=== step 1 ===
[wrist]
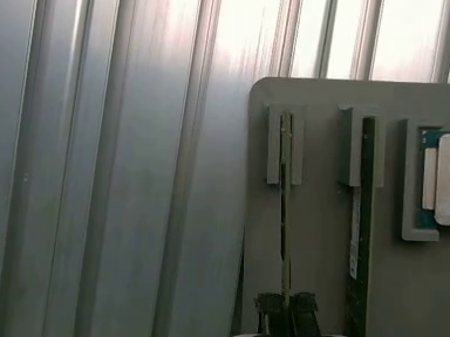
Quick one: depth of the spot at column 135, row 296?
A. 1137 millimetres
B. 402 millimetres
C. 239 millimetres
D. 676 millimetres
C
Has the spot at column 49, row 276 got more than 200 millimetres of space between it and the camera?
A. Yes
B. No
A
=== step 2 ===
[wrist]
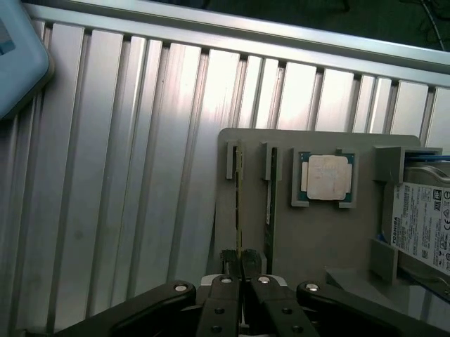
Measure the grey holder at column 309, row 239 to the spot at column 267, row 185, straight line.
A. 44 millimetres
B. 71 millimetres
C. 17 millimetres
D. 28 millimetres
B
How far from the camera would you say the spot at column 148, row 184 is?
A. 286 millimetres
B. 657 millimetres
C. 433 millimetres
A
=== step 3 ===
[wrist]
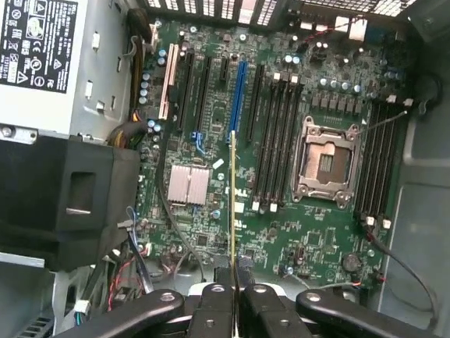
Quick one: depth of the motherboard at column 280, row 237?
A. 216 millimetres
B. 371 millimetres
B
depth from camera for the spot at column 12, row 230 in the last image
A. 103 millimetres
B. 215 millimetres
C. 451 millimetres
B
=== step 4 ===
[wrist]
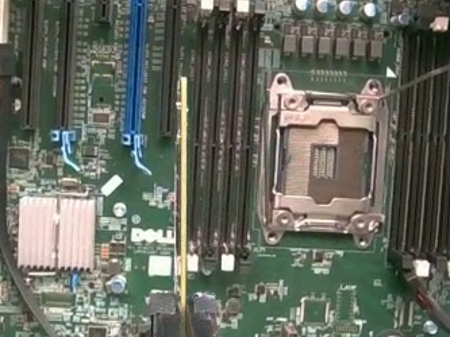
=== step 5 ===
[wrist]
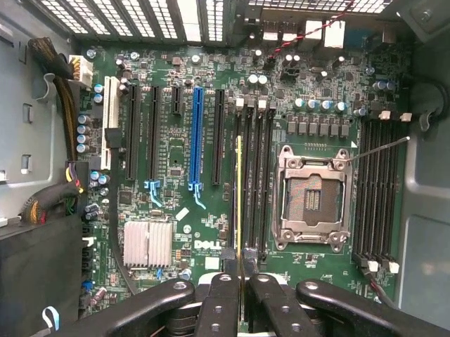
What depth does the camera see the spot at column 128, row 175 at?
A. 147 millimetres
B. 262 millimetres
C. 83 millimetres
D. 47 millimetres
B
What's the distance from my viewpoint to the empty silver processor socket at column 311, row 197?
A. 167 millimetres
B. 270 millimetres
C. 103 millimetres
B
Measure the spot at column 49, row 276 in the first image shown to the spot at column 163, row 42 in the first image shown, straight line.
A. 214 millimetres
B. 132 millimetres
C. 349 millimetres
B
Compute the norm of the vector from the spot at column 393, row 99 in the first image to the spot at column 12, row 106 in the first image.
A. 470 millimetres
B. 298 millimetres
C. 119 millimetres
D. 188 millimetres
D
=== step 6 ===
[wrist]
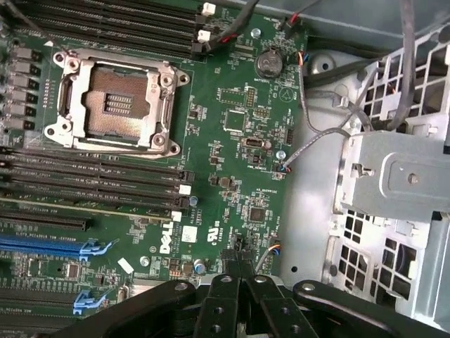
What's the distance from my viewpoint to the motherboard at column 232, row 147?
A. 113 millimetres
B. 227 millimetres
B
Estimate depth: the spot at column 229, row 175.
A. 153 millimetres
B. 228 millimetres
B
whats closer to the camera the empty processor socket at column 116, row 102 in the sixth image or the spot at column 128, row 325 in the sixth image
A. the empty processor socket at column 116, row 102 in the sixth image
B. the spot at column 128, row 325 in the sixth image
B
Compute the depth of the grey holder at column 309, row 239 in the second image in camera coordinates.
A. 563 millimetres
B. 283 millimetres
B
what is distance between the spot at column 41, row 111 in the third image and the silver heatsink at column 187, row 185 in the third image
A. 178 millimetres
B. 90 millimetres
A
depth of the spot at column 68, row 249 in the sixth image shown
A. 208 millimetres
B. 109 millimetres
A
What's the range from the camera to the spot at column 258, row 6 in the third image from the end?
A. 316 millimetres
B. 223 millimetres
A
